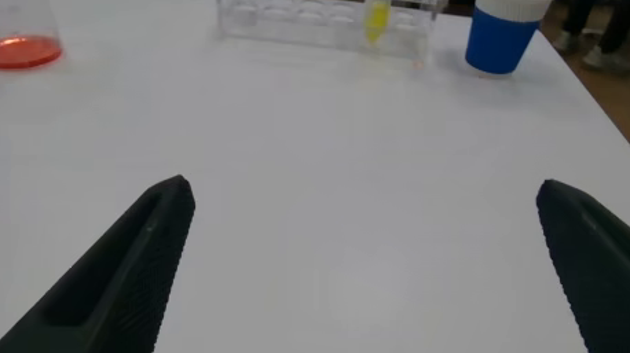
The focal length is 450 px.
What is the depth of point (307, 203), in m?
0.321
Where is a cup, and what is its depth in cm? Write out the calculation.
Location: (515, 2)
Edges: (472, 20), (535, 31)
Span in the image = √((535 - 472)² + (31 - 20)²) = 64 px
Actual span ≈ 6.5 cm
Distance = focal length · actual span / span in the image = 450 · 6.5 / 64 = 45.7 cm
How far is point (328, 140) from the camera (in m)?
0.380
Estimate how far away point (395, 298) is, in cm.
26.6
